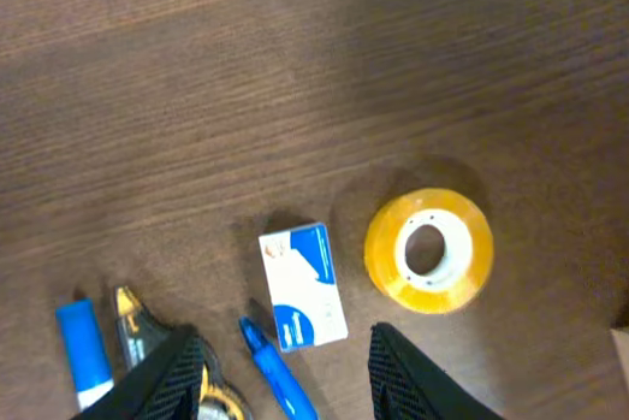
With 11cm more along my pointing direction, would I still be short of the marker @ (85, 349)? No
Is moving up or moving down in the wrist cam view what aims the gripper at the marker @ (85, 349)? Down
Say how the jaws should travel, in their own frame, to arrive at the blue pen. Right by 0.2cm, down by 8.7cm and forward by 4.9cm
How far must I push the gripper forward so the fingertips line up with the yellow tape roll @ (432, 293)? 6.9cm
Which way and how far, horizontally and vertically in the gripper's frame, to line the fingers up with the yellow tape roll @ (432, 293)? Right by 6.4cm and down by 4.1cm
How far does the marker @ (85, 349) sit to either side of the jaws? Left by 9.1cm
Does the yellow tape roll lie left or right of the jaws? Right
